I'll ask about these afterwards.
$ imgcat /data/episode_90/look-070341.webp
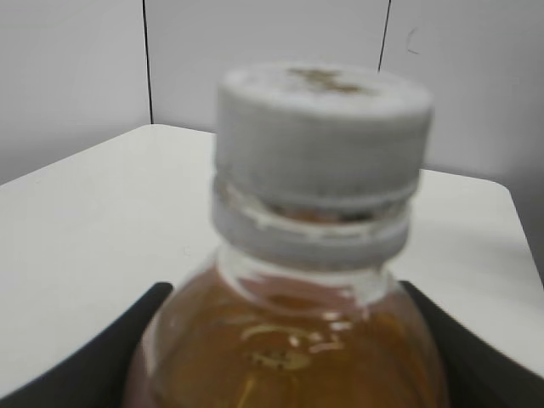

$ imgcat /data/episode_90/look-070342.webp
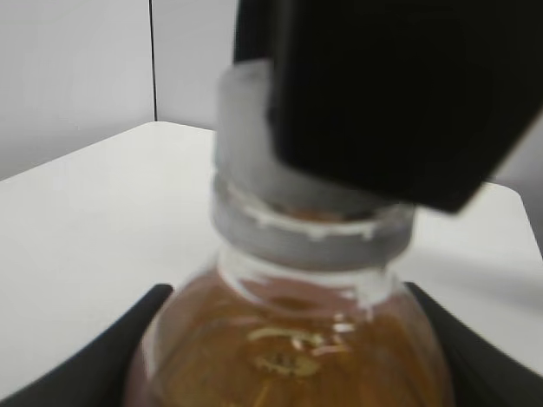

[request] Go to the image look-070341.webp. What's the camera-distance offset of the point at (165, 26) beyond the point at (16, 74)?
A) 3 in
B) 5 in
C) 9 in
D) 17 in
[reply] B) 5 in
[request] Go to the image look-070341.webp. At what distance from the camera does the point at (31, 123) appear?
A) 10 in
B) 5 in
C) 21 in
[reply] C) 21 in
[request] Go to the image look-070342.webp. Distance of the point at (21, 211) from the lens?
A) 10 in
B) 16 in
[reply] B) 16 in
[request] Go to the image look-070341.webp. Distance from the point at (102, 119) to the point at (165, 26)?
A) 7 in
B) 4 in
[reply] A) 7 in
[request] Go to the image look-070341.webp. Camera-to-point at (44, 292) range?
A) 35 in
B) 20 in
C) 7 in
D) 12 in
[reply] D) 12 in
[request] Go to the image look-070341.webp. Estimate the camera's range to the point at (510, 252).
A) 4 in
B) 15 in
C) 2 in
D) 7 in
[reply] B) 15 in
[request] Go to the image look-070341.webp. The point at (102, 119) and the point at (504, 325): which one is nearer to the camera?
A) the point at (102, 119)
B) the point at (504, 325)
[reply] B) the point at (504, 325)
